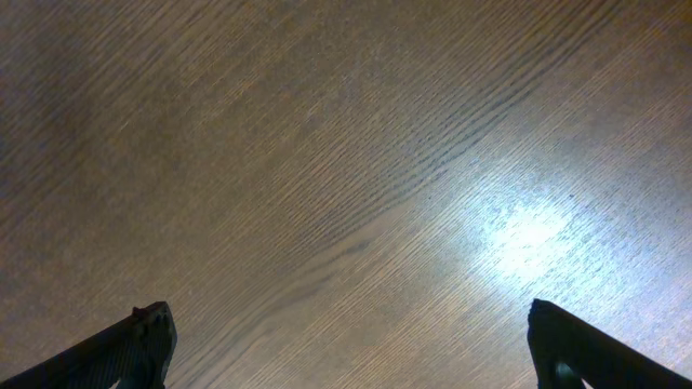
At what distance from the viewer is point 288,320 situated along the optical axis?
10.15 inches

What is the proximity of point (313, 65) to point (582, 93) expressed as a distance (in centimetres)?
19.5

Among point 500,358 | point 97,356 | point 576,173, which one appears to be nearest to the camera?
point 97,356

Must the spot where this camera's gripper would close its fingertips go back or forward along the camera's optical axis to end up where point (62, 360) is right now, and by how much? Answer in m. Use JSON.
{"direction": "back", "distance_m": 0.031}

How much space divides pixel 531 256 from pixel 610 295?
0.280ft

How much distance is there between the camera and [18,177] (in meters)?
0.218

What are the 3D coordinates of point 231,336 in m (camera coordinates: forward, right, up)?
(0.255, -0.081, -0.105)

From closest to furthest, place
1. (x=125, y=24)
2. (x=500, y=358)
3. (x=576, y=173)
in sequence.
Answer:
1. (x=125, y=24)
2. (x=576, y=173)
3. (x=500, y=358)

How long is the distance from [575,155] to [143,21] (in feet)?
1.012

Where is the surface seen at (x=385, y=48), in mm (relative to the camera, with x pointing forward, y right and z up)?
(230, 28, 95)

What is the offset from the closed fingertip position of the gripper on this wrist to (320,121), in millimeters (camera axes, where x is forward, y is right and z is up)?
(139, -15, 82)

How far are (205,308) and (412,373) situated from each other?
16.8cm

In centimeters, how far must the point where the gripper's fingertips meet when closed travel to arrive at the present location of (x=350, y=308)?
17.5

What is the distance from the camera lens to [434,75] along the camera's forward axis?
236 millimetres

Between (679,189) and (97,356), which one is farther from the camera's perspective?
(679,189)

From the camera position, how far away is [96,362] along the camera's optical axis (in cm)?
6.7

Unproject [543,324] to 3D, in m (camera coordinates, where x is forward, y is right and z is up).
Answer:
(0.088, 0.050, -0.033)

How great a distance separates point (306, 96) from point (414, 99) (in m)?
0.073

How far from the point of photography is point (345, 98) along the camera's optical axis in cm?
23.3

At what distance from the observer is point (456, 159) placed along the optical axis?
25.0 cm

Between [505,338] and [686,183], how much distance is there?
0.622 feet

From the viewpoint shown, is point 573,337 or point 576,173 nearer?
point 573,337

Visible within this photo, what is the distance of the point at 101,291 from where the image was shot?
237mm

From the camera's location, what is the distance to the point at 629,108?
0.259m

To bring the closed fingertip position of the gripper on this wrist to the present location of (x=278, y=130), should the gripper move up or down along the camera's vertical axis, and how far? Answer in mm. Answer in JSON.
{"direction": "up", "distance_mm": 76}

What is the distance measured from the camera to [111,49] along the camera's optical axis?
0.691 ft

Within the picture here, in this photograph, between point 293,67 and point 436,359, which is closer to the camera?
point 293,67
